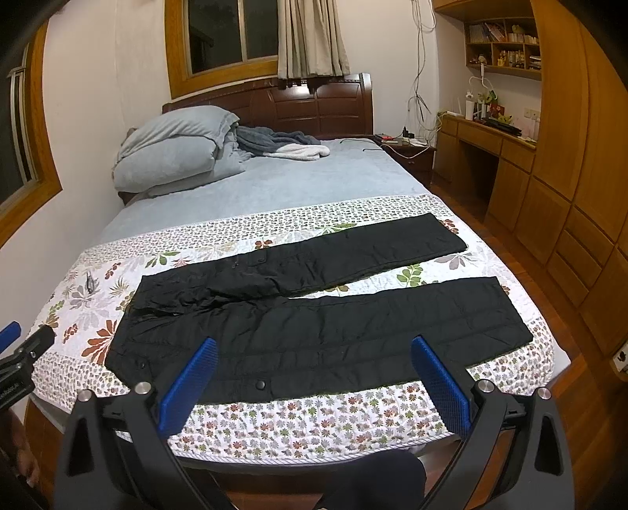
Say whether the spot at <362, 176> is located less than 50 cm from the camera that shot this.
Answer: No.
